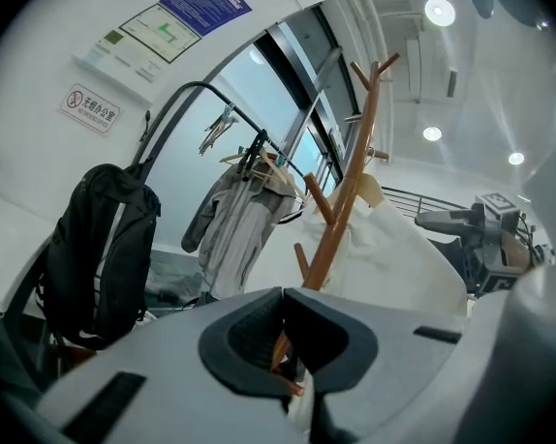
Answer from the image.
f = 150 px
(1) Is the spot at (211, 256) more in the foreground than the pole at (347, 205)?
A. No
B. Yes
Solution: A.
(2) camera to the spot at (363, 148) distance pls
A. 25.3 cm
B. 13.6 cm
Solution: A.
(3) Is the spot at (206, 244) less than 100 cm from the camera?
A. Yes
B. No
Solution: A.
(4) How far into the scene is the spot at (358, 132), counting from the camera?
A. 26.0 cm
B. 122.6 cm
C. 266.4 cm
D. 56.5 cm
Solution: A.
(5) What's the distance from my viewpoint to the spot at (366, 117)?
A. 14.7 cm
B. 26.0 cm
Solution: B.
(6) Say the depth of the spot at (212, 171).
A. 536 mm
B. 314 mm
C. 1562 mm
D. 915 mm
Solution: D.
